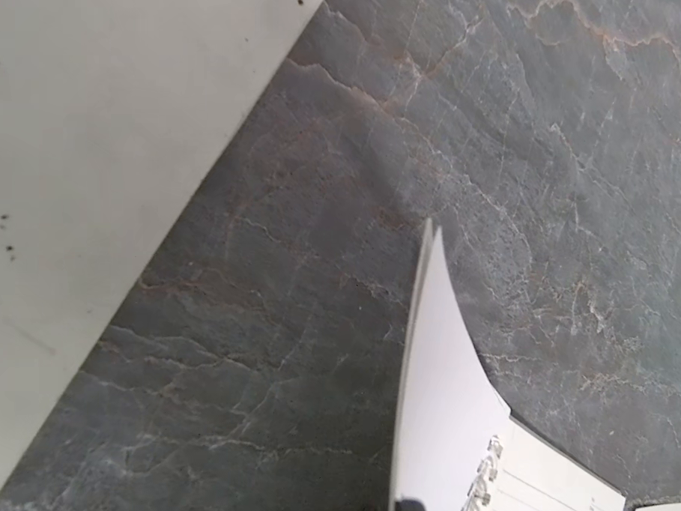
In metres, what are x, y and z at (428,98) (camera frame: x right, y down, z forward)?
(0.037, -0.060, 0.202)

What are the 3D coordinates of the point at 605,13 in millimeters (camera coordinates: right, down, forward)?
(147, -125, 265)

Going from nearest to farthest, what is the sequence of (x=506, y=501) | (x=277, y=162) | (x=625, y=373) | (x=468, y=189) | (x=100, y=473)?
(x=100, y=473), (x=277, y=162), (x=468, y=189), (x=506, y=501), (x=625, y=373)

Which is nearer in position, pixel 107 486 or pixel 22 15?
pixel 22 15

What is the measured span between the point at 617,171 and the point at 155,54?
25.2cm

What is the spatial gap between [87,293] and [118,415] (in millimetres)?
36

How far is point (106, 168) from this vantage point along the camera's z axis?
137 mm

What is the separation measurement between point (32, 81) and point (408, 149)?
0.12 metres

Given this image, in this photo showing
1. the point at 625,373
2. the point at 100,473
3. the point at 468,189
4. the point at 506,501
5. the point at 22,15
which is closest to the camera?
the point at 22,15

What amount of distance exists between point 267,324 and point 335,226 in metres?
0.04

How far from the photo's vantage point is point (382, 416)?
197mm

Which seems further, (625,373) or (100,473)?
(625,373)

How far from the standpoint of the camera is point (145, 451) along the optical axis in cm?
15.3

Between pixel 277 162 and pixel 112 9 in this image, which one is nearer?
pixel 112 9

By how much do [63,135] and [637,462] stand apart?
1.135 feet

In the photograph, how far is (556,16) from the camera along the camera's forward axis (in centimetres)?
24.3

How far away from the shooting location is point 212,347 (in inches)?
6.35

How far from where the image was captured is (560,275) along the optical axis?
0.25 m

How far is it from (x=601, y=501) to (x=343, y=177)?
24.4cm

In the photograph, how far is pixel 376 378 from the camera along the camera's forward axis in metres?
0.20

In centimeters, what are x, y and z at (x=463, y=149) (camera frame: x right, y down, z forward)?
(5.4, -4.3, 21.4)

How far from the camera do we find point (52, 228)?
0.431 feet

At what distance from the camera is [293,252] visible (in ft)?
0.57
